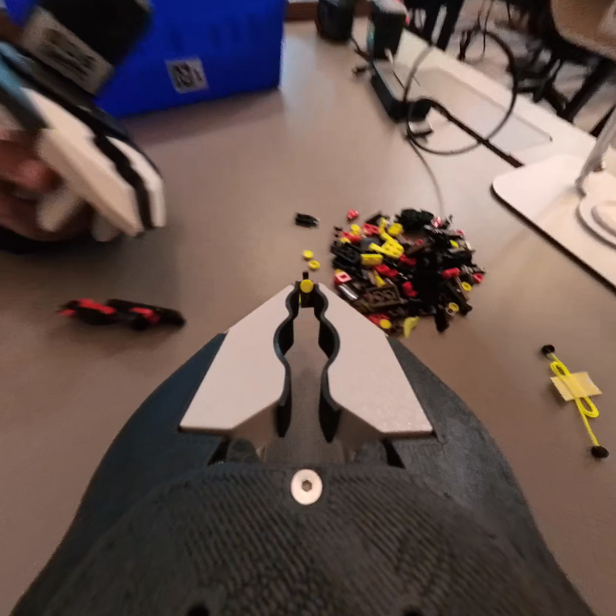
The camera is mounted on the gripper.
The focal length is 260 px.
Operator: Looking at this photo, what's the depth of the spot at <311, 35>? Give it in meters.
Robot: 0.515 meters
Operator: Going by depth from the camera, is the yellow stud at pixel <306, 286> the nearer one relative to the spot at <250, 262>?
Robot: yes
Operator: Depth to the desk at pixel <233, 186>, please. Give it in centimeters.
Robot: 27.1 centimeters
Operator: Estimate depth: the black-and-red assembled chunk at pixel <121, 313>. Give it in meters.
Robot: 0.172 meters
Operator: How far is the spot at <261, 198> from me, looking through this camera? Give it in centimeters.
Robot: 26.5 centimeters
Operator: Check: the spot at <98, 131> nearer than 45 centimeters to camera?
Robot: yes
